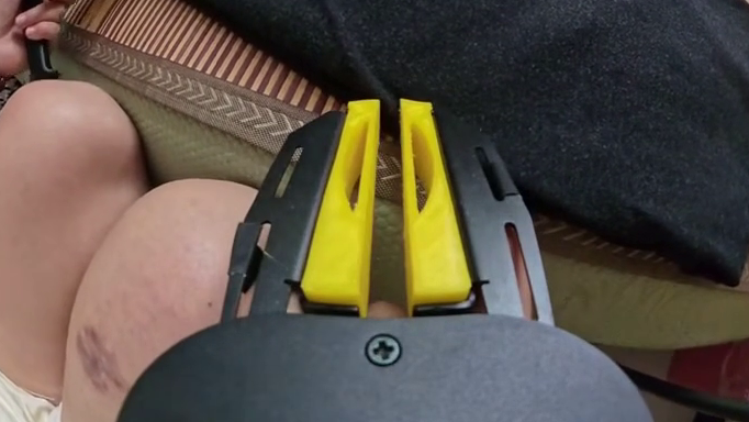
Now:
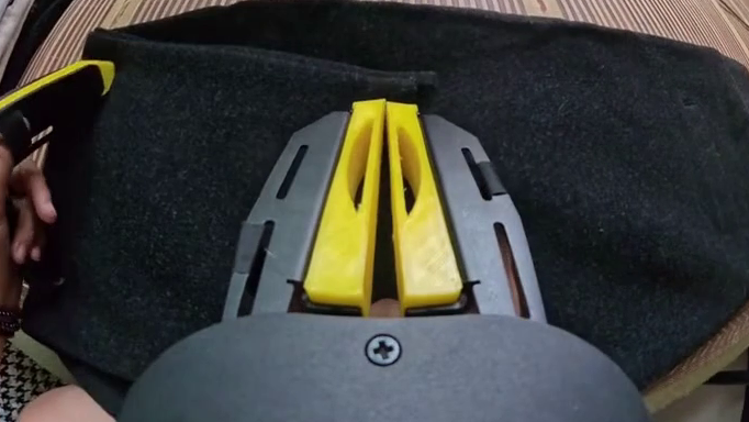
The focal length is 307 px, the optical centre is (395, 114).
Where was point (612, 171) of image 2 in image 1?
[540, 8]
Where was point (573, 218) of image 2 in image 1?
[485, 18]
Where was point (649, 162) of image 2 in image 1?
[587, 20]
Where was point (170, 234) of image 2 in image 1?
out of view
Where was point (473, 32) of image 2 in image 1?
out of view
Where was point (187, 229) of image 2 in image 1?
out of view
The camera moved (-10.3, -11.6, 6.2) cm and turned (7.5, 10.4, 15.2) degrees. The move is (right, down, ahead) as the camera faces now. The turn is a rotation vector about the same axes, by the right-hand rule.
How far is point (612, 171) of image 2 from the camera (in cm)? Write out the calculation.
Same point in image 1: (540, 8)
Lens distortion: too large to triangulate
Depth: about 18.4 cm
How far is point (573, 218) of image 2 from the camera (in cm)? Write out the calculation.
Same point in image 1: (485, 18)
Lens distortion: too large to triangulate
Depth: about 16.7 cm
